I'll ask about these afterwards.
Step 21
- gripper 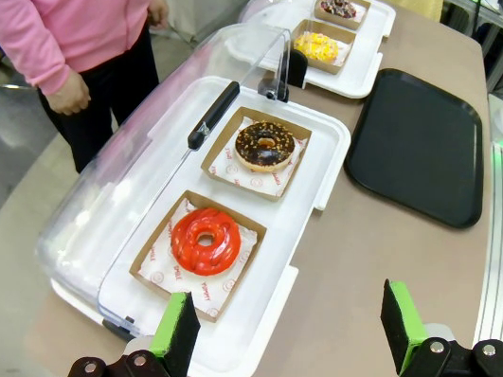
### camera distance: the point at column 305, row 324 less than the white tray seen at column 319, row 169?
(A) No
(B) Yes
B

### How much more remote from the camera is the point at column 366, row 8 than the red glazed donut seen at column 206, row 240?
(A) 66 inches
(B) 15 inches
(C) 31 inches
B

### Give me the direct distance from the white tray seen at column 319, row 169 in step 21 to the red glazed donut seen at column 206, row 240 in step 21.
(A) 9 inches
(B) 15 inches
A

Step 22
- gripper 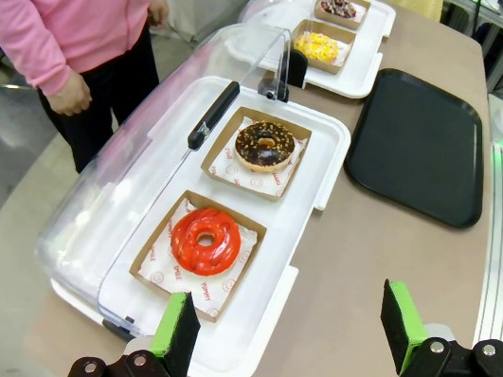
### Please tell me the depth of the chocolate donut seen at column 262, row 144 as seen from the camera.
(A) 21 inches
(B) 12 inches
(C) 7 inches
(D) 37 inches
A

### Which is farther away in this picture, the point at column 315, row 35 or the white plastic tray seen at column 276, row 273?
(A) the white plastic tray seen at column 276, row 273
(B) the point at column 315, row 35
B

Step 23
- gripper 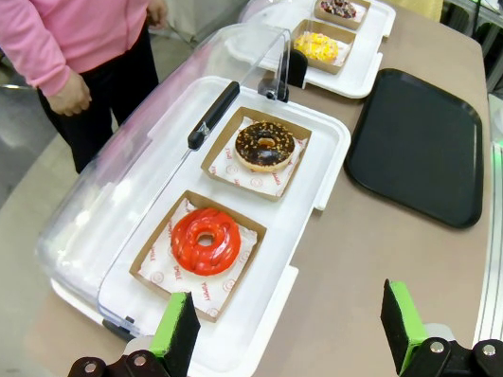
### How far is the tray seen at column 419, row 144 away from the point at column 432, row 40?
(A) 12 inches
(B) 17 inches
B

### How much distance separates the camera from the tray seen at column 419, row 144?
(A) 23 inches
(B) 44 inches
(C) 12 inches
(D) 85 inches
A

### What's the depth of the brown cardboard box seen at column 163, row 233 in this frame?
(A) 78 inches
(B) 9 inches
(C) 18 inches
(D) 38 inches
C

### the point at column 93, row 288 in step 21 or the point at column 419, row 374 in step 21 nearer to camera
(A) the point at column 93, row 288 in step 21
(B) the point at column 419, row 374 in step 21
B

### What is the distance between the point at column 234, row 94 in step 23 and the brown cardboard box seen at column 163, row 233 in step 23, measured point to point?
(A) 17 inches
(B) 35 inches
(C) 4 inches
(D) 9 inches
D

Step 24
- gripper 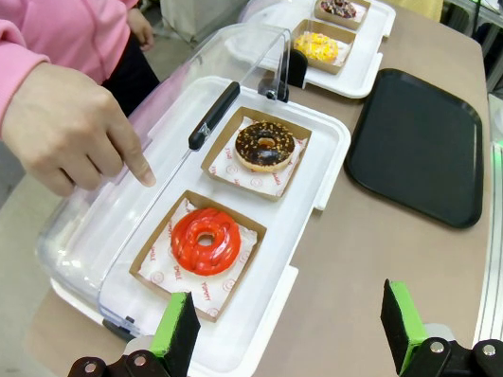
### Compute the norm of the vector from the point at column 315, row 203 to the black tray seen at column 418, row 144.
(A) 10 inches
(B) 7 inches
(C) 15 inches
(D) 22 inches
A

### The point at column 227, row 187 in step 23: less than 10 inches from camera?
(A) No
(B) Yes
A

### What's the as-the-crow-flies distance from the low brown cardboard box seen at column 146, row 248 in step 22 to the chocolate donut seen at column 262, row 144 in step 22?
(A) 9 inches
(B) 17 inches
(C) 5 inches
A

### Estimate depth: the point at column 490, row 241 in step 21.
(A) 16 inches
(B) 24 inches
B

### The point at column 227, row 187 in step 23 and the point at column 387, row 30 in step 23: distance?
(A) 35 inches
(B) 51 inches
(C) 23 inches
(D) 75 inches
C

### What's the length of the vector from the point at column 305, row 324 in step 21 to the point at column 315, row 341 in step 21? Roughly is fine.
1 inch.

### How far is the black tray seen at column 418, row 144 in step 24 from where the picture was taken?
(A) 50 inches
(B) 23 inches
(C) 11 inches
B

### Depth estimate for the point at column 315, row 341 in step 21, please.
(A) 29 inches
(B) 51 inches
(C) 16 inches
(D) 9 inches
C

